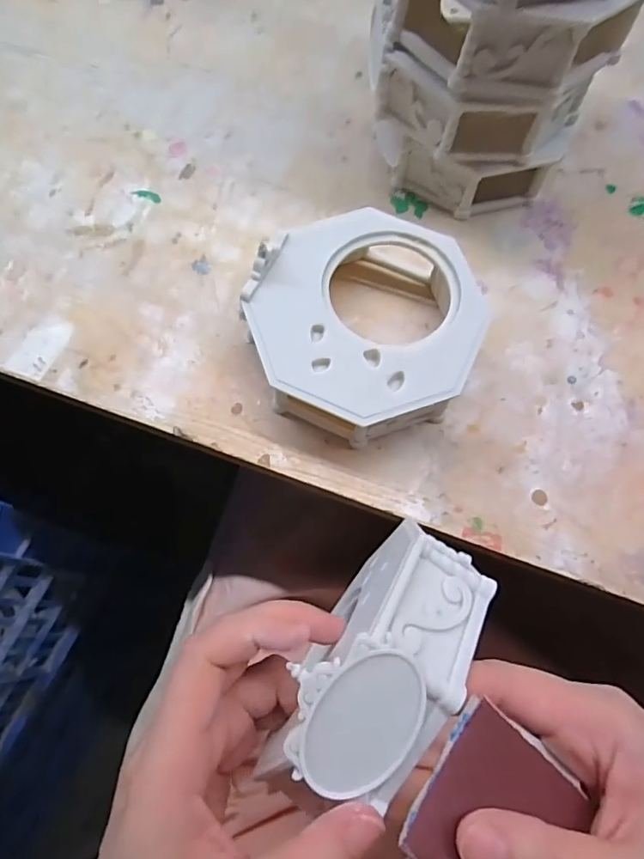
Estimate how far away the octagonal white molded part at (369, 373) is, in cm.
26.6
